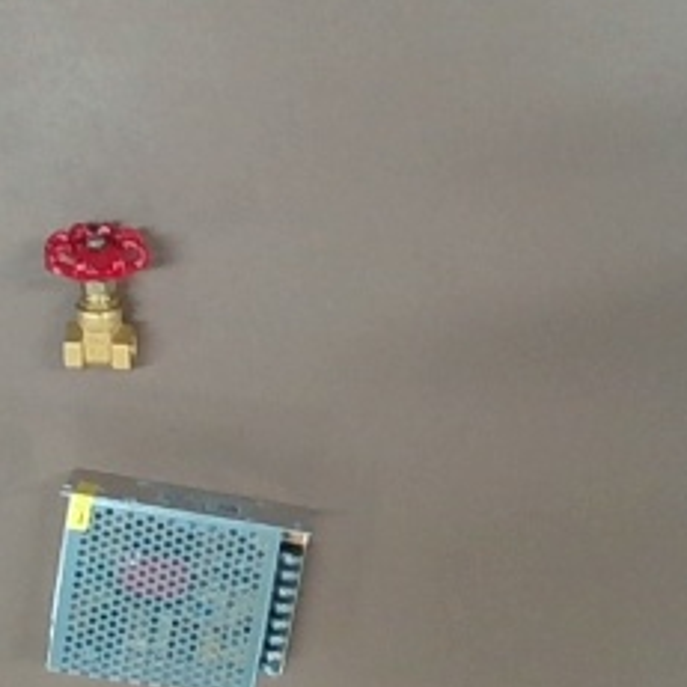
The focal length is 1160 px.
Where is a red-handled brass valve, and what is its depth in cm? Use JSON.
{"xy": [93, 257], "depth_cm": 56.1}
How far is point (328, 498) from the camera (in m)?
0.63
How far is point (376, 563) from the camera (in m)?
0.64
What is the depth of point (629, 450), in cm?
62.9
